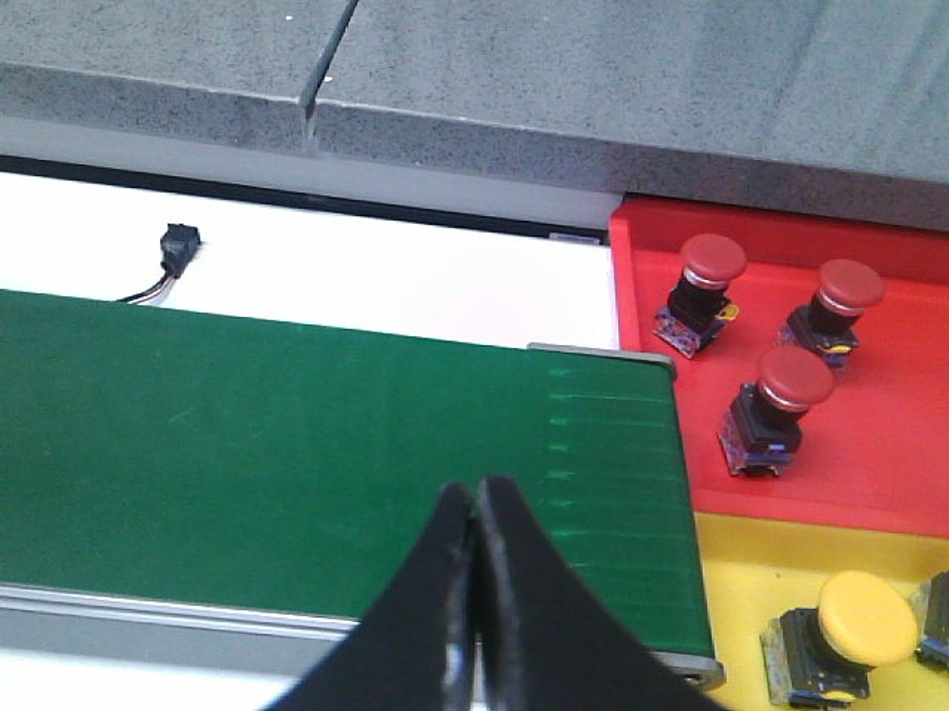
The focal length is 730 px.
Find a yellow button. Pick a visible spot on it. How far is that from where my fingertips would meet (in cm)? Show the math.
Where the fingertips would meet: pixel (488, 538), depth ~ 11.7 cm
Yellow button: pixel (850, 630), depth ~ 28.7 cm
Forward = object depth - fingertip depth = 28.7 - 11.7 = 17.0 cm
Right of the fingertips ~ 14.5 cm
Down from the fingertips ~ 8.2 cm
Distance = sqrt(forward**2 + right**2 + down**2) = sqrt(17.0**2 + 14.5**2 + 8.2**2) = 23.8 cm
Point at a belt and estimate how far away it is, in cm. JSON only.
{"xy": [297, 431], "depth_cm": 33.4}
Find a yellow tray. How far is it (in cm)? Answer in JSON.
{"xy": [743, 572], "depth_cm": 38.1}
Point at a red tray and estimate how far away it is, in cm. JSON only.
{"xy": [888, 459], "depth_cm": 43.4}
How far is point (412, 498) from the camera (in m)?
0.318
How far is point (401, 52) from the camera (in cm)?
52.5
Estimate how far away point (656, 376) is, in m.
0.375
